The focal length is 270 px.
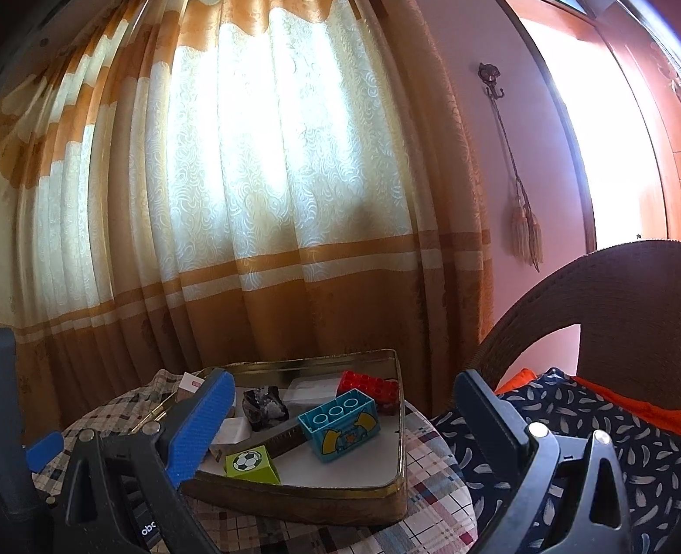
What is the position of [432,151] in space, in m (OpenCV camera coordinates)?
(0.167, -0.232, 0.432)

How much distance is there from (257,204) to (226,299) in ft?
0.739

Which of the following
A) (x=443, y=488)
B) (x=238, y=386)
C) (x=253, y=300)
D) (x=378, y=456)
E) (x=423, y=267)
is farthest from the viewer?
(x=253, y=300)

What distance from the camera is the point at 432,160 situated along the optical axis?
0.433 meters

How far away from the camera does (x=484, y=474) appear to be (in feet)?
0.654

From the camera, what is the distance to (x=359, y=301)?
1.775 ft

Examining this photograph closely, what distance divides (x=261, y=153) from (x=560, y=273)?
0.656 meters

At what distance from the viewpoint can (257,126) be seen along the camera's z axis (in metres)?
0.514

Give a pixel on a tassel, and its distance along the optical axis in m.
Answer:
(526, 229), 0.539 m

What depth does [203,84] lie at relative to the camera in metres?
0.495

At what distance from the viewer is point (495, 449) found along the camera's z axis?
6.3cm

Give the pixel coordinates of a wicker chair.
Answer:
(602,290)

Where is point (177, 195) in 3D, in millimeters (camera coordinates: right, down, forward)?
(-381, -196, 526)

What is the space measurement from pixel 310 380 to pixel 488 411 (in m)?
0.275

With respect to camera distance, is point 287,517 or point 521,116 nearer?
point 287,517

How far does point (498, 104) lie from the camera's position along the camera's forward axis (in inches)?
20.69

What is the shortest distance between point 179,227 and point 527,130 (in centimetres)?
92.0

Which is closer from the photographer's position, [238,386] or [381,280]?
[238,386]

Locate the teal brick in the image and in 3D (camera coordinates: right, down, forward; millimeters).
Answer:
(340, 430), at (0, 130, 202)

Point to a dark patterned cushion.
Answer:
[638,454]

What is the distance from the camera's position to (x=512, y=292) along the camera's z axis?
580 mm

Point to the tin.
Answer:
(340, 495)
